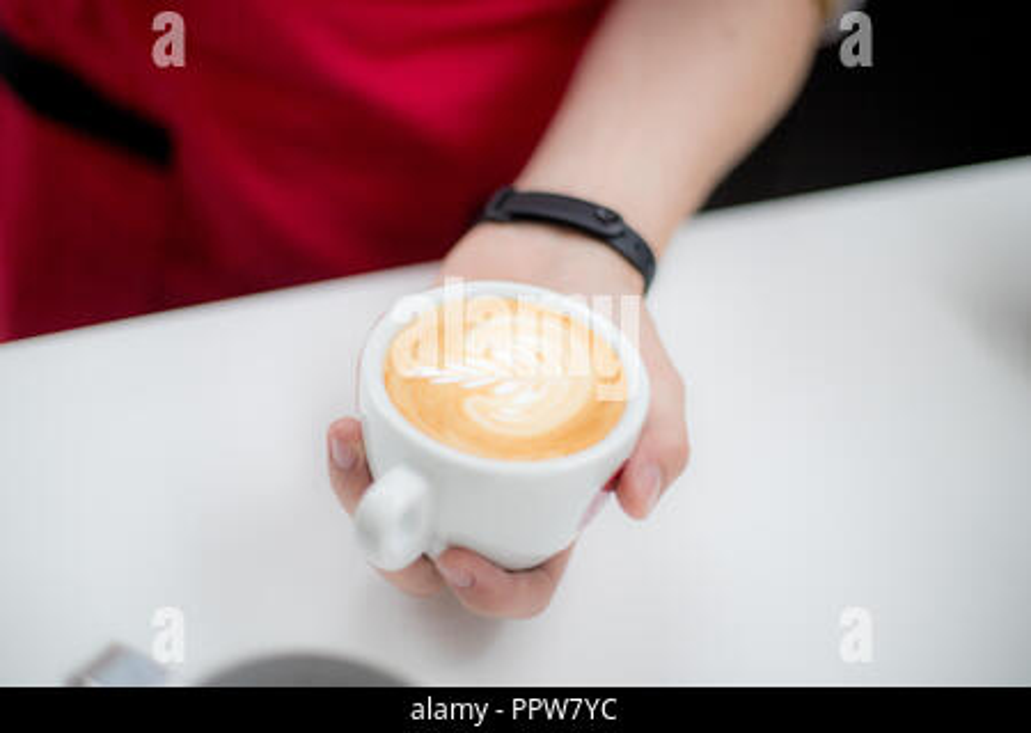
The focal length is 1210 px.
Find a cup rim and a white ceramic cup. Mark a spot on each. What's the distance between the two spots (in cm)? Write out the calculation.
Cup rim: at (505, 463), depth ≈ 37.7 cm
White ceramic cup: at (475, 484), depth ≈ 37.5 cm
Offset across the image ≈ 1.1 cm
Depth offset = 37.7 - 37.5 = 0.2 cm
Distance = sqrt(offset across the image^2 + depth offset^2) = sqrt(1.1^2 + 0.2^2) = 1.1 cm
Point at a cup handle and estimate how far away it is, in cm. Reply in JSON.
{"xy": [395, 518], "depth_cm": 36.4}
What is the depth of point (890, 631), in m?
0.459
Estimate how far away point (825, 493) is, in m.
0.502
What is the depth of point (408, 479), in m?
0.376
